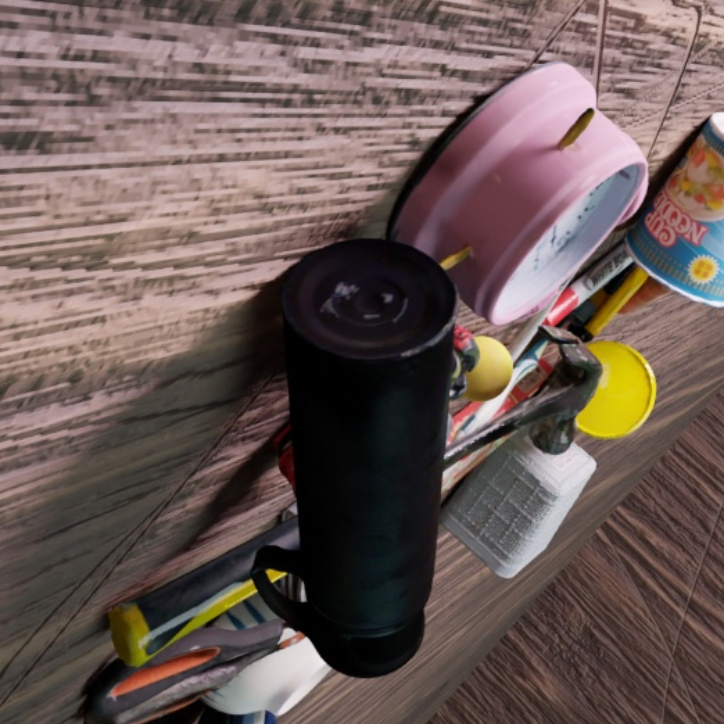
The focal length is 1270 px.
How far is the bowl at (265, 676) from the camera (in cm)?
84.9
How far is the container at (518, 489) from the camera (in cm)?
115.0
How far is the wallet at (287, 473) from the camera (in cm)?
81.2
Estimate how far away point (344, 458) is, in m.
0.537
